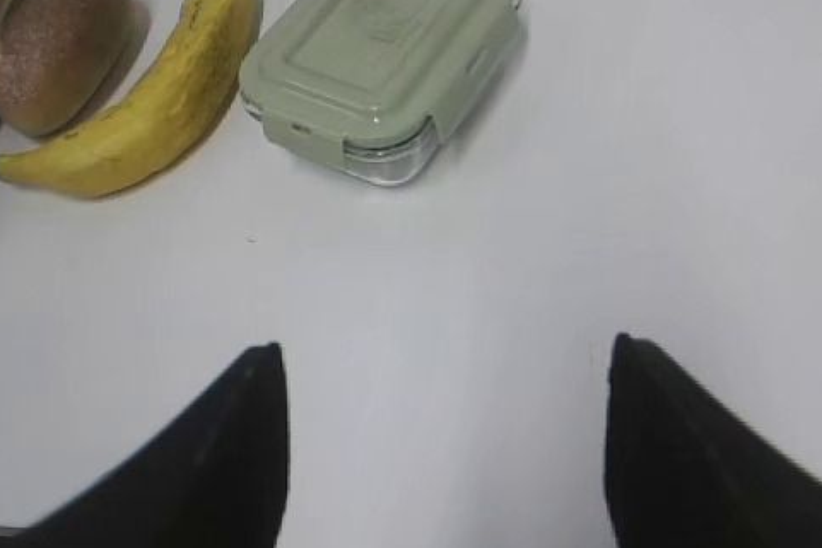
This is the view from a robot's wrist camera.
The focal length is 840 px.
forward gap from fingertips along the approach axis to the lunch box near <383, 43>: 11.9in.
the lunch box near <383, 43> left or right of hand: Left.
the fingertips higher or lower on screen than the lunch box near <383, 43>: Lower.
